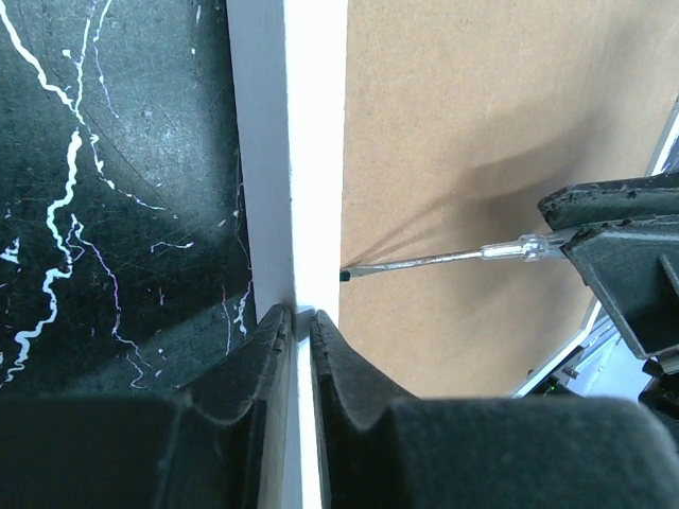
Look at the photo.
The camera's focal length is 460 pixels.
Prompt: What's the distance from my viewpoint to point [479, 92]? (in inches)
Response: 6.6

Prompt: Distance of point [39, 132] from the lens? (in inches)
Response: 3.8

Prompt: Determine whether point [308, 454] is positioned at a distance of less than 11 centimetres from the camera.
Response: no

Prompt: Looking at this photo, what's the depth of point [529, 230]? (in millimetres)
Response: 253

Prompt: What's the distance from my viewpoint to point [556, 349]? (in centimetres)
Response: 41.1

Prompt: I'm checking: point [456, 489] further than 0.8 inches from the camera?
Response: yes

